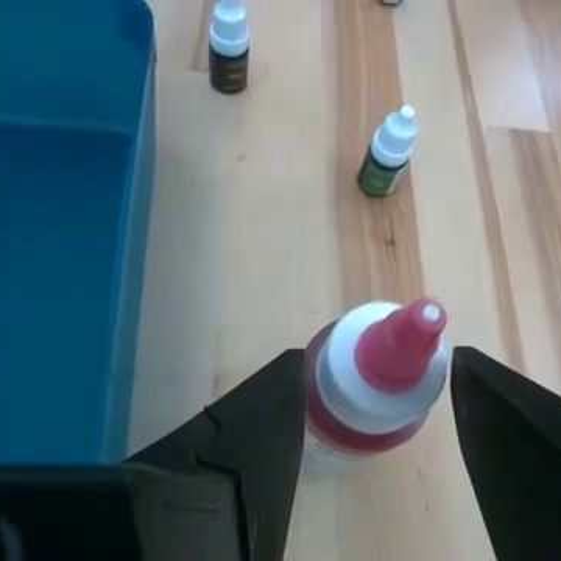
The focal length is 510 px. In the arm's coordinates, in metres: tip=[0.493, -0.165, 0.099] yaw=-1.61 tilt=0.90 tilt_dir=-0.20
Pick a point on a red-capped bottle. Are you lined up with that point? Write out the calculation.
Red-capped bottle: pixel (376, 352)
Where the gripper would land if lowered vertically: (383, 373)
Error right in the image ≈ -0.004 m
Error up in the image ≈ 0.000 m
Image right, in the arm's axes = (cos(yaw), sin(yaw)) = (cos(-1.61), sin(-1.61)) = (-0.039, -0.999)
Image up, in the arm's axes = (-sin(yaw), cos(yaw)) = (0.999, -0.039)
Move = error right × image right + error up × image up = -0.004 × (-0.039, -0.999) + 0.000 × (0.999, -0.039) = (0.000, 0.004) m
New position = tip + move = (0.493, -0.165) + (0.000, 0.004) = (0.493, -0.161) m
Length of the move = √(0.000² + 0.004²) = 0.004 m
Lined up (within 0.02 m)? 0.004 < 0.02, so yes
